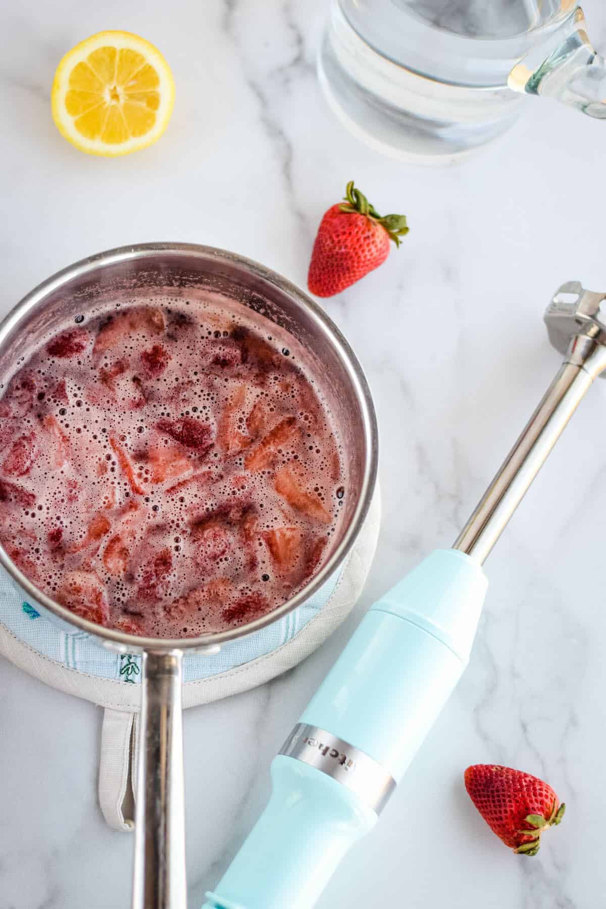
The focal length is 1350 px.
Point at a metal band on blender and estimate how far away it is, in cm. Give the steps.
Location: (341, 763)
Opposite edges: (291, 733), (391, 794)
Size in pixels = √((391 − 291)² + (794 − 733)²) = 117 px
Actual size ≈ 5.2 cm
Distance = focal length × actual size ÷ size in pixels = 1350 × 5.2 ÷ 117 = 60.0 cm
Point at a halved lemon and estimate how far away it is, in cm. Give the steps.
Location: (112, 94)
Opposite edges: (72, 144), (153, 45)
Size in pixels = √((153 − 72)² + (144 − 45)²) = 128 px
Actual size ≈ 6.3 cm
Distance = focal length × actual size ÷ size in pixels = 1350 × 6.3 ÷ 128 = 66.4 cm
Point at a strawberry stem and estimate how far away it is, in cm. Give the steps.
Location: (371, 213)
Opposite edges: (345, 195), (405, 234)
Size in pixels = √((405 − 345)² + (234 − 195)²) = 72 px
Actual size ≈ 3.6 cm
Distance = focal length × actual size ÷ size in pixels = 1350 × 3.6 ÷ 72 = 67.5 cm
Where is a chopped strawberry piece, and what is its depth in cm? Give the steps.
Location: (128, 326)
Opposite edges: (95, 342), (162, 313)
Size in pixels = √((162 − 95)² + (342 − 313)²) = 73 px
Actual size ≈ 3.4 cm
Distance = focal length × actual size ÷ size in pixels = 1350 × 3.4 ÷ 73 = 62.9 cm
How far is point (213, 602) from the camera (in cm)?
60.2
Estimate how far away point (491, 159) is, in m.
0.711
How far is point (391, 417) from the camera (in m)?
0.686
